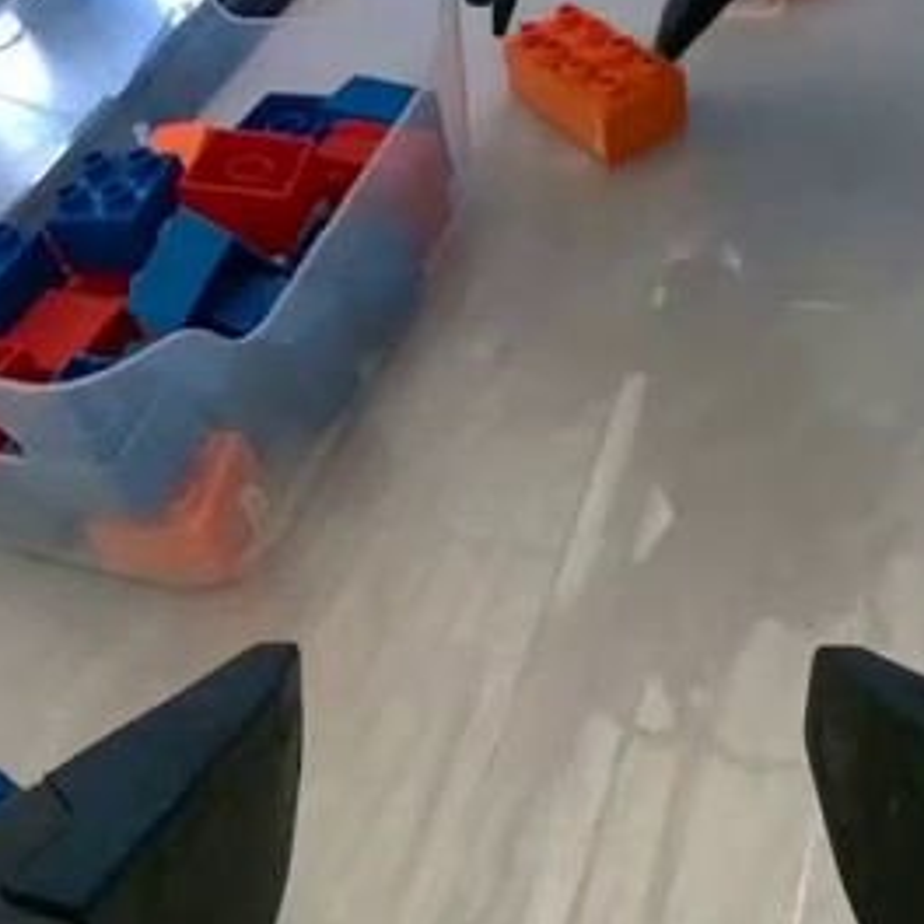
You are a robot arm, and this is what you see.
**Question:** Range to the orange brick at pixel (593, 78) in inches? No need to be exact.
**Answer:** I'd estimate 14 inches.

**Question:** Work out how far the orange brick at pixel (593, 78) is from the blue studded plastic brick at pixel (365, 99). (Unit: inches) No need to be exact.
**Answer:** About 3 inches apart.

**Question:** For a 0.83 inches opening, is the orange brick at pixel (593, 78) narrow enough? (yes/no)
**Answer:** No

